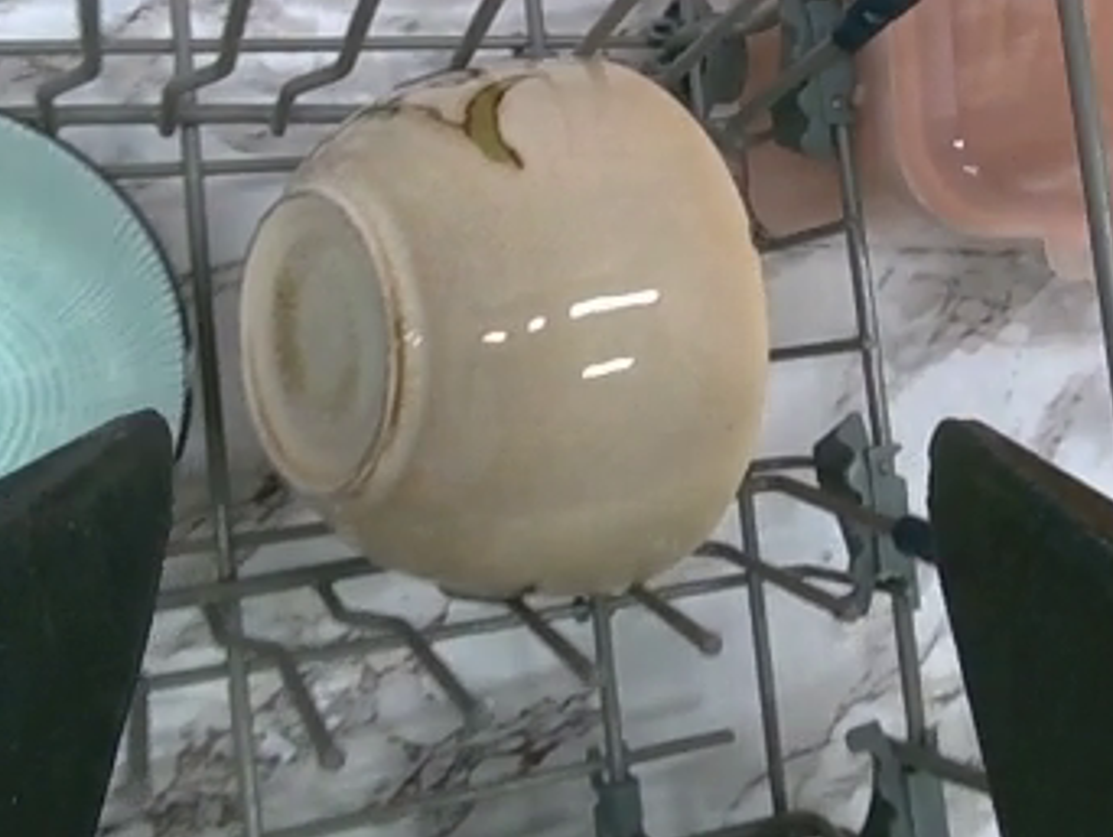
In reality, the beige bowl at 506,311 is 4 in wide.
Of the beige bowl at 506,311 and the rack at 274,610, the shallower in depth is the beige bowl.
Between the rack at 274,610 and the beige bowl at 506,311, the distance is 6 in.
